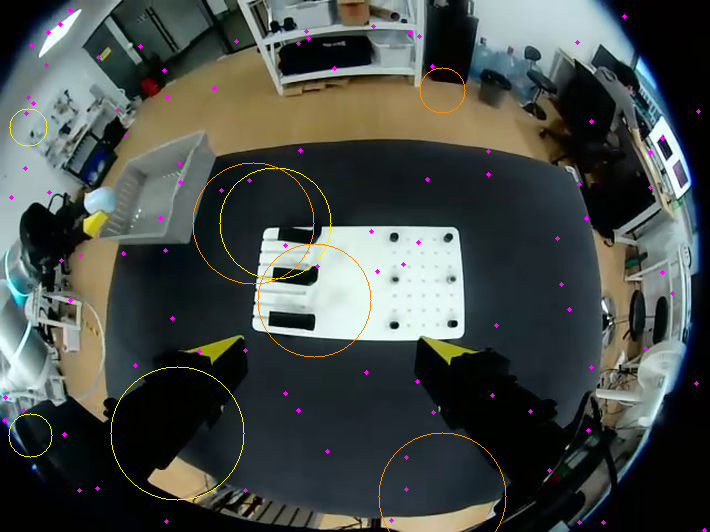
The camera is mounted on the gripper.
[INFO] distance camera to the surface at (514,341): 26.0 cm
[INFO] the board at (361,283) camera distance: 31.5 cm
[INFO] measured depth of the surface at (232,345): 9.2 cm
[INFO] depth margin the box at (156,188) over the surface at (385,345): 16.9 cm
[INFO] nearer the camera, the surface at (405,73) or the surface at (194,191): the surface at (194,191)
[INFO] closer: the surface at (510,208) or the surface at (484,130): the surface at (510,208)
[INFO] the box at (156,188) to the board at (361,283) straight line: 57.4 cm
